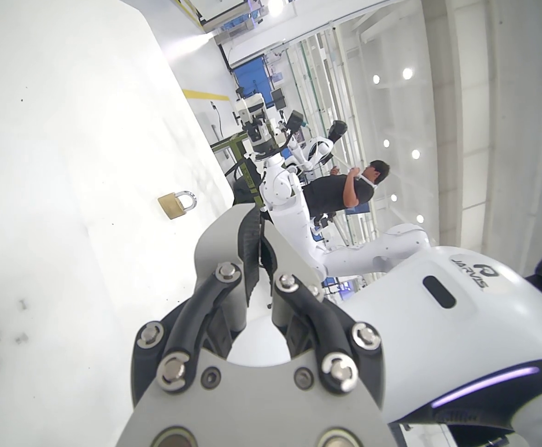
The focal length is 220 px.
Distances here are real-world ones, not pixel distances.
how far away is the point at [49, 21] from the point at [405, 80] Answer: The direct distance between the point at [405, 80] and the point at [49, 21] works out to 186.7 in.
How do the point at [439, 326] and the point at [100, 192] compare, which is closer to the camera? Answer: In this photo, of the point at [439, 326] and the point at [100, 192], the one closer to the camera is the point at [100, 192].
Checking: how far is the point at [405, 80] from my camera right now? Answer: Measured from the camera, the point at [405, 80] is 142.6 in away.
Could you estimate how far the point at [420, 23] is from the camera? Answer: In this image, the depth of the point at [420, 23] is roughly 113.9 in.
